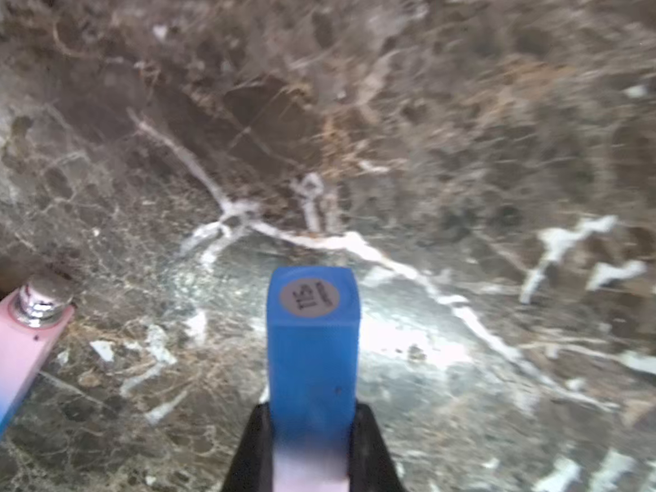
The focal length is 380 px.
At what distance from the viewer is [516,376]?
0.174 meters

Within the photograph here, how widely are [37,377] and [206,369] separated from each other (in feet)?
0.229

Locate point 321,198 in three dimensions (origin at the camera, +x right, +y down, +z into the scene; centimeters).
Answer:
(-0.3, -1.7, 13.7)

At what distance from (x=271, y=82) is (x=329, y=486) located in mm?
109

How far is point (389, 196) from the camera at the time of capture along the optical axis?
0.455 feet

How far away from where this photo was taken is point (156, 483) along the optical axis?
0.183 m

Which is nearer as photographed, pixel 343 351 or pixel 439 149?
pixel 343 351

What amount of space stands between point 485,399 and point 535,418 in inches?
1.04

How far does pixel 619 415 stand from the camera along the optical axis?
0.610 feet

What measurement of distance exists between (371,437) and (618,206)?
12.9 centimetres

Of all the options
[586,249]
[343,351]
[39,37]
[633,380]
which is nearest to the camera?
[343,351]

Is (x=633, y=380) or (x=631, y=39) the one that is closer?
(x=631, y=39)

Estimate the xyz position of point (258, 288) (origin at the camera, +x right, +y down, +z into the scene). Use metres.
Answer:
(-0.028, 0.015, 0.149)

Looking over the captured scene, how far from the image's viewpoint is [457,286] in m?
0.155

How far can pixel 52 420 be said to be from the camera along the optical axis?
16.6 cm

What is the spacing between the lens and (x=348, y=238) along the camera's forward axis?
5.66 inches

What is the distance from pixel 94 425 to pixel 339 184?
0.475 ft

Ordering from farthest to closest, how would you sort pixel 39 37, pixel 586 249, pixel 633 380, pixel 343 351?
pixel 633 380
pixel 586 249
pixel 39 37
pixel 343 351

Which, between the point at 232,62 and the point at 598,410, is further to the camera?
the point at 598,410

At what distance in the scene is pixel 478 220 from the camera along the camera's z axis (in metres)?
0.145

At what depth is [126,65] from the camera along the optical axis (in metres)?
0.116

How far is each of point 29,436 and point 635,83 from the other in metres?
0.272

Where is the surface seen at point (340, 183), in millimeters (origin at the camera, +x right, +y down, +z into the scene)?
(4, -21, 136)
